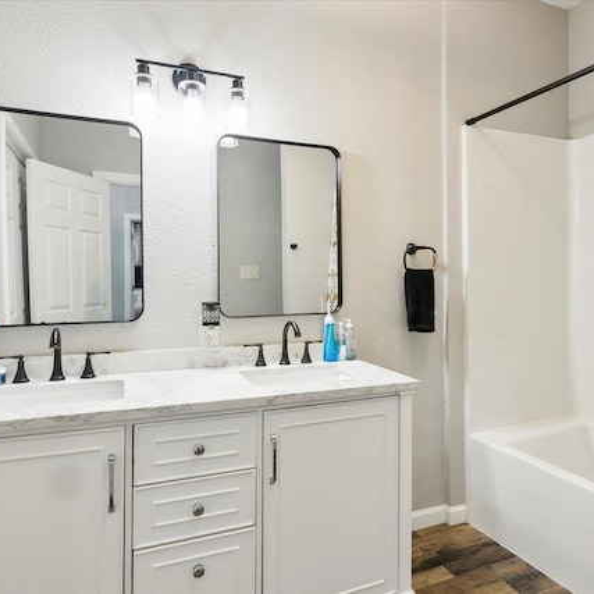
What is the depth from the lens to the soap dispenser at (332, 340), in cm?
231.4
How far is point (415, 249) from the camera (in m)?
2.549
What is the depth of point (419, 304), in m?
2.477
